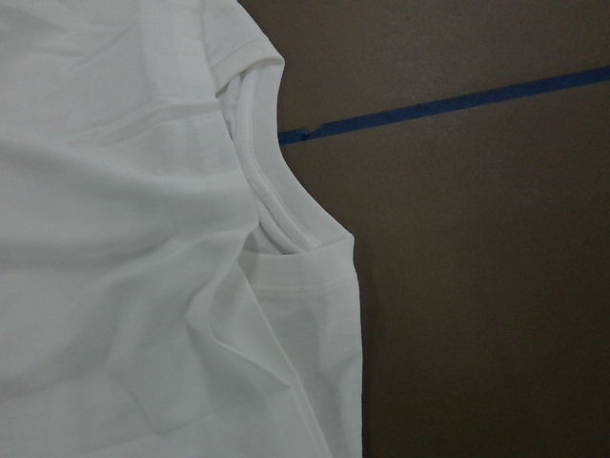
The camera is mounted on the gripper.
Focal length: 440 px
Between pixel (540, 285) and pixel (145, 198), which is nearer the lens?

pixel (540, 285)

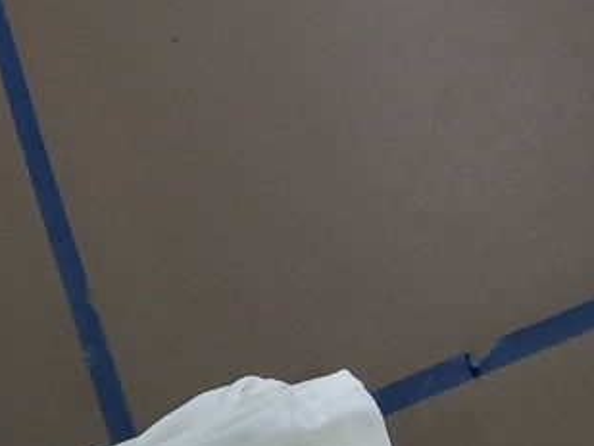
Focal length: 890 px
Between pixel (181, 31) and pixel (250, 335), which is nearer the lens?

pixel (250, 335)

